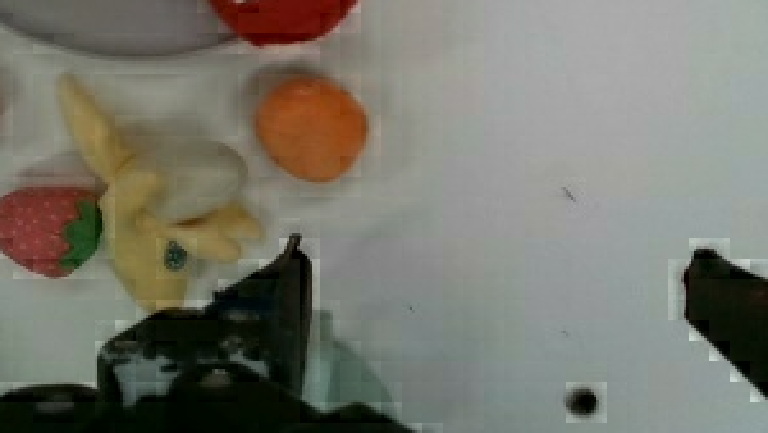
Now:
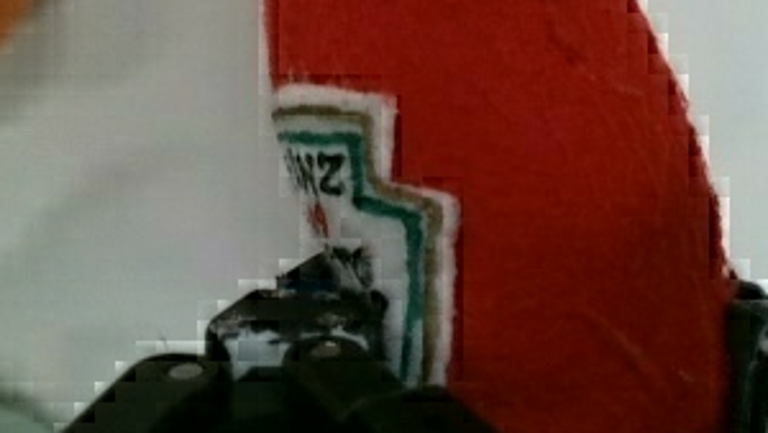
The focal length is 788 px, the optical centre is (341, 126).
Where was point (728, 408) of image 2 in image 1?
on the gripper
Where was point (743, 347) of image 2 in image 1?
on the gripper
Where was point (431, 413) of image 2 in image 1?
on the gripper
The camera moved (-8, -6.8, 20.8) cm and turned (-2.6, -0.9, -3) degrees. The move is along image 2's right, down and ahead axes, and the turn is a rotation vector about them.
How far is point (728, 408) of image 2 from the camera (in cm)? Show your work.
Match in image 1: it moves with the camera, so can't triangulate
Depth ≈ 12.9 cm
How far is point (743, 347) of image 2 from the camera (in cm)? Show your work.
Match in image 1: it moves with the camera, so can't triangulate
Depth ≈ 12.6 cm
